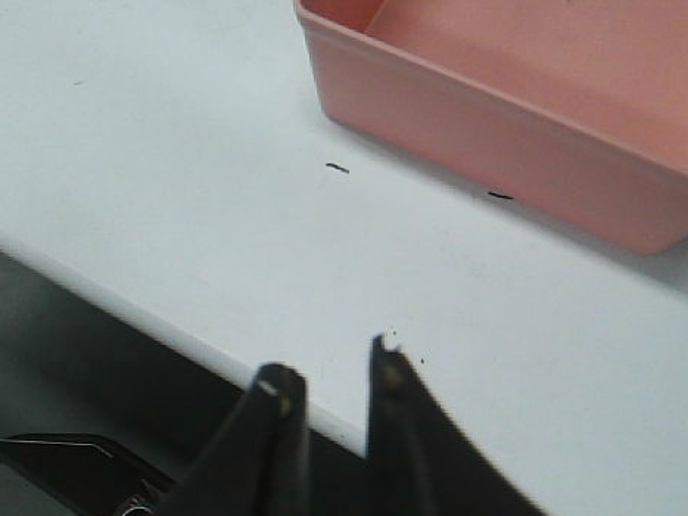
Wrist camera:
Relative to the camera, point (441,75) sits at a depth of 34.4 cm.
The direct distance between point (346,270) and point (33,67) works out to 24.7 cm.
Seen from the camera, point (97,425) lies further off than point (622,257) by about 75.6 cm.
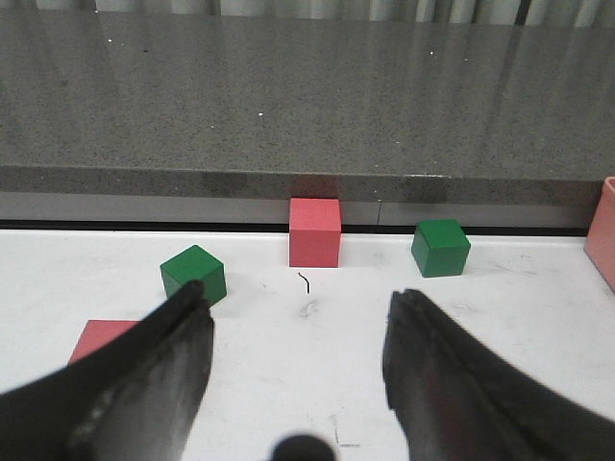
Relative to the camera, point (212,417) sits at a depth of 42.0 cm.
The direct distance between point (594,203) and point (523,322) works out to 19.4 cm.
